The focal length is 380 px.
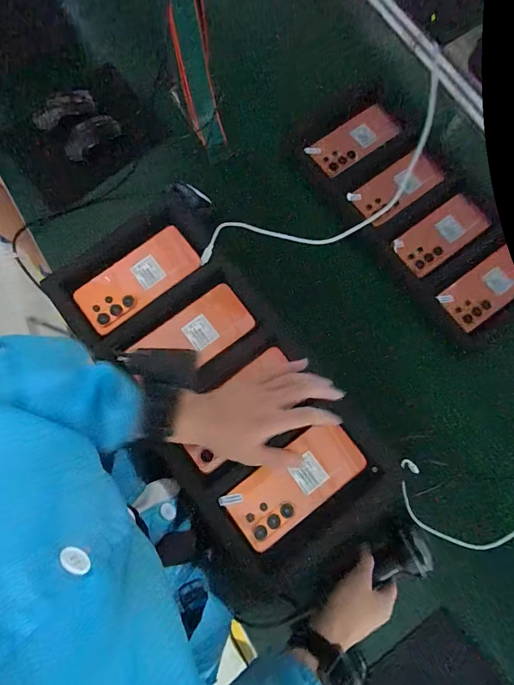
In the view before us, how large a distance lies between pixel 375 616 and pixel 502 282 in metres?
0.521

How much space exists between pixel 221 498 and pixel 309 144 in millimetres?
590

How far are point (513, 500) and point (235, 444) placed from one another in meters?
0.352

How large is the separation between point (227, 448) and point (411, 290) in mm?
405

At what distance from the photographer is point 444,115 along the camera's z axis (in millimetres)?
632

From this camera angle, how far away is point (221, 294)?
3.526 ft

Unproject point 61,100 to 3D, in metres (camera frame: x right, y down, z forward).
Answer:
(-0.347, -0.430, 0.672)

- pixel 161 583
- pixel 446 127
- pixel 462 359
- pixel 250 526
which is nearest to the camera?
pixel 161 583

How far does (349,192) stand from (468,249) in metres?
0.218

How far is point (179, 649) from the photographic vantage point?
29.3 centimetres

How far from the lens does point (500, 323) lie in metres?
0.589

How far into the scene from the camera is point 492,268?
0.619 meters

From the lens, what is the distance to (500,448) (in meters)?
0.497

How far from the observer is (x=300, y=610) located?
479mm

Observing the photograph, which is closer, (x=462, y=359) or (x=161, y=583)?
(x=161, y=583)

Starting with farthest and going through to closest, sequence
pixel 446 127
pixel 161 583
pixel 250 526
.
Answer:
pixel 446 127
pixel 250 526
pixel 161 583

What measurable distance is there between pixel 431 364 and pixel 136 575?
1.582ft

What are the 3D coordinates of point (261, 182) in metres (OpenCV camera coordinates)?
(0.008, -0.294, 0.693)

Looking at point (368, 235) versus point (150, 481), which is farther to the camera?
point (368, 235)

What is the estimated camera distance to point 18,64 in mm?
751

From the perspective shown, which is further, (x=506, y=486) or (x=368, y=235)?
(x=368, y=235)

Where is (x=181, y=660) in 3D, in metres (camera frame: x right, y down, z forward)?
(-0.057, 0.241, 0.286)

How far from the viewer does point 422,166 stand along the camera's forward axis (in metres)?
0.646
